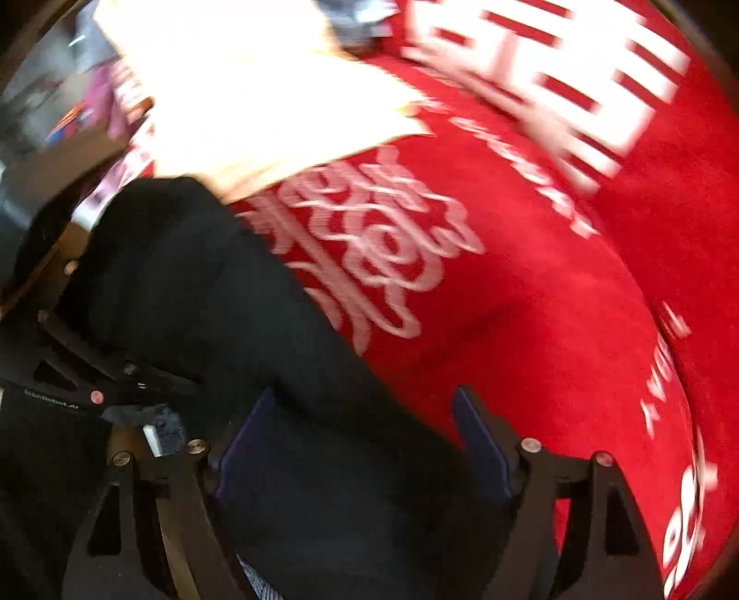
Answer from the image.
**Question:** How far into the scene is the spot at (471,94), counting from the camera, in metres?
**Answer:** I'd say 0.245 metres.

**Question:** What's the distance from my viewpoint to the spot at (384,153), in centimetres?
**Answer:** Its depth is about 19.8 centimetres.

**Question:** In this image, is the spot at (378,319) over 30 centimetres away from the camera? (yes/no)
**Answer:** no

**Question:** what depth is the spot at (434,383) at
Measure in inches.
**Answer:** It's about 6.5 inches away.

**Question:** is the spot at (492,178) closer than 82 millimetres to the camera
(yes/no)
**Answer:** no

